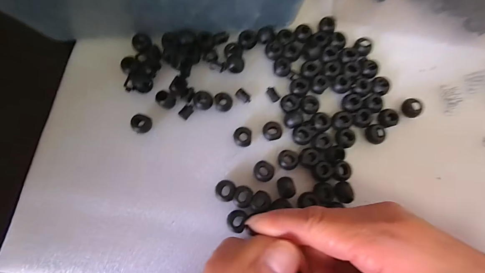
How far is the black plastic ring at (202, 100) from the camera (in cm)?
25.4
